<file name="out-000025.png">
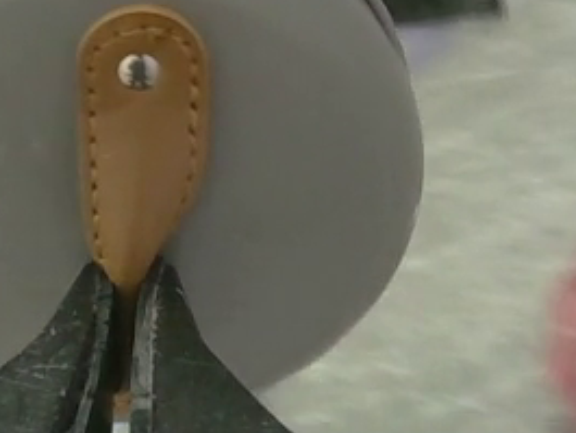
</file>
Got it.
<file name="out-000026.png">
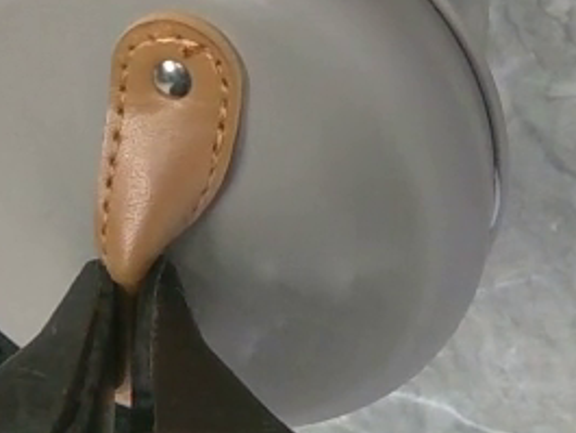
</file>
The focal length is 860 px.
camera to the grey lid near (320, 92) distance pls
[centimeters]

Maybe 12.3 cm.

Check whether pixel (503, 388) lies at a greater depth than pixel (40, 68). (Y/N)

Y

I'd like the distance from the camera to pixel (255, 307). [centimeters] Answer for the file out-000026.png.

Approximately 14.6 cm.

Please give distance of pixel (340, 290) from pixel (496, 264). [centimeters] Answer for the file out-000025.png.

Estimated: 52.1 cm.

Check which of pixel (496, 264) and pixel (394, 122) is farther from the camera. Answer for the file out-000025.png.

My answer is pixel (496, 264).

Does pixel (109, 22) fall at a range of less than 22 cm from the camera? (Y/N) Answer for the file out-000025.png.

Y

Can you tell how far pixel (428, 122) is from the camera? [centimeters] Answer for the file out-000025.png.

78.0 cm, roughly.

